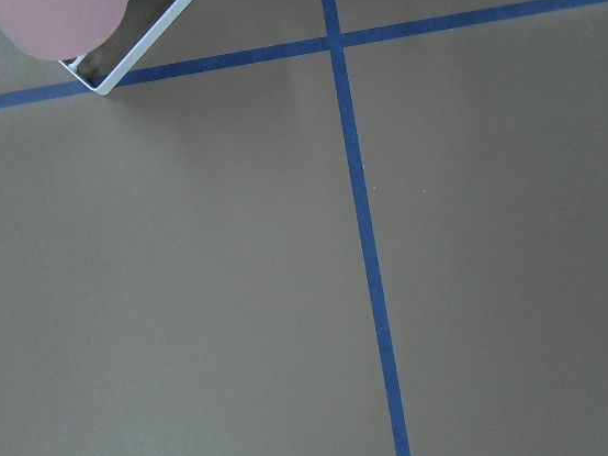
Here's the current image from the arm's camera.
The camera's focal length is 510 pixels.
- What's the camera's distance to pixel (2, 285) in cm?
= 38.1
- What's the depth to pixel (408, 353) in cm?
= 36.7
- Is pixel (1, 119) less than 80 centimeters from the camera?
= yes
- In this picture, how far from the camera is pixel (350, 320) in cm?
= 36.8
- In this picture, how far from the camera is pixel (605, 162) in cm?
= 35.6
